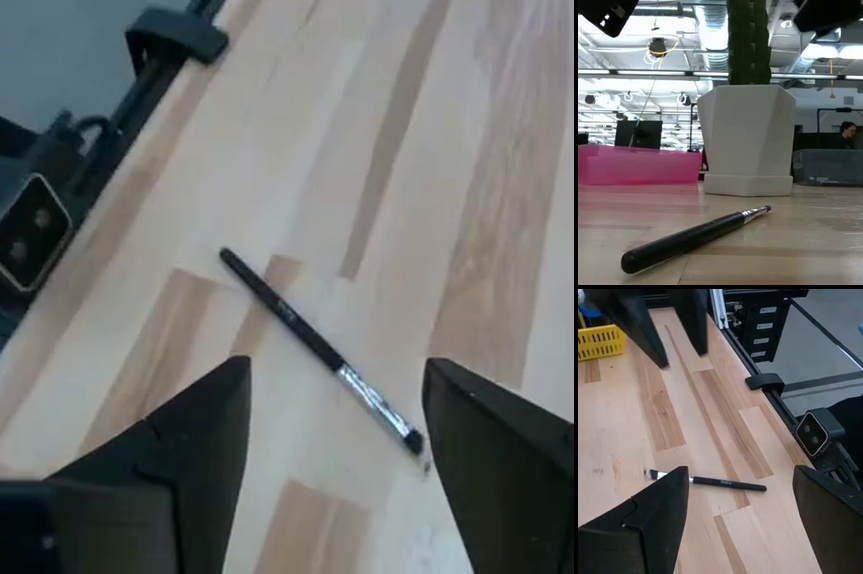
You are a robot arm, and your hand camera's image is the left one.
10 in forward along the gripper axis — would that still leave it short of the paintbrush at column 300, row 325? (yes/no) No.
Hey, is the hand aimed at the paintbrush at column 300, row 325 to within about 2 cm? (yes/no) No.
